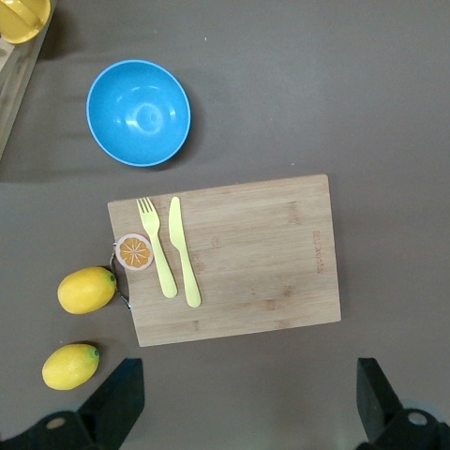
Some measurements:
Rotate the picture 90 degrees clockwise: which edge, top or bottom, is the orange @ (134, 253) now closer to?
Top
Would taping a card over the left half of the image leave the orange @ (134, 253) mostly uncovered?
No
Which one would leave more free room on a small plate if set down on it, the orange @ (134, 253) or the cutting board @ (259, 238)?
The orange
